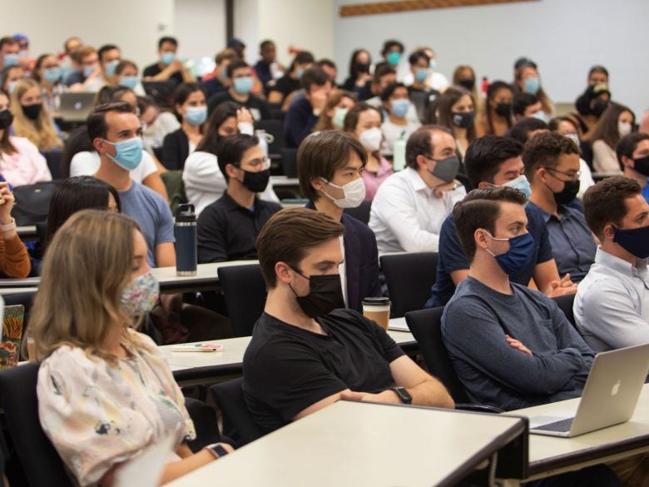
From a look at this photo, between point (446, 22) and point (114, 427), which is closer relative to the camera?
point (114, 427)

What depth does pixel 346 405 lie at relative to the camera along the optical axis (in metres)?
2.67

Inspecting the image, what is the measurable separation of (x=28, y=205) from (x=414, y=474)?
11.9 ft

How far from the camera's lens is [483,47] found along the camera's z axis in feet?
46.0

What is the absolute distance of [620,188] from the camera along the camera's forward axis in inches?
151

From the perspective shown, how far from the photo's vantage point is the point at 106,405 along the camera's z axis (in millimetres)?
2380

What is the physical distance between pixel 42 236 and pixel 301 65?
24.3ft

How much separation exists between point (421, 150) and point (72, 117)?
5095 millimetres

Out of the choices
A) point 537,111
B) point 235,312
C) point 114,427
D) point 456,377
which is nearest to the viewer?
point 114,427

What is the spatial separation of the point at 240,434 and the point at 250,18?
43.1ft

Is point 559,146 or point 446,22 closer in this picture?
point 559,146

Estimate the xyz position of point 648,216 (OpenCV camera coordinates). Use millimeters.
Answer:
(1131, -96, 3831)

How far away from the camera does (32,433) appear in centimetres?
239

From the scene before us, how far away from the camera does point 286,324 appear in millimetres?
2925

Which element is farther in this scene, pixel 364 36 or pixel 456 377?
pixel 364 36

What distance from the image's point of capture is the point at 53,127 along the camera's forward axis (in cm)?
786

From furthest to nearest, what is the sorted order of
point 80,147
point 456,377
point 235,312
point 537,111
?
point 537,111
point 80,147
point 235,312
point 456,377

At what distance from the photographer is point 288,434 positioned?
7.96 ft

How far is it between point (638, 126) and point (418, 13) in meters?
5.30

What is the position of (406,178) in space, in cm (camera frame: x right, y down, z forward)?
(39, -31, 525)

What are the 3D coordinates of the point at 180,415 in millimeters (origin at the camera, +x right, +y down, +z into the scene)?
(-340, 405, 2570)

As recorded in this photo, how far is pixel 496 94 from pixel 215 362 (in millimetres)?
5887

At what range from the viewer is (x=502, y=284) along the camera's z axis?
343 cm
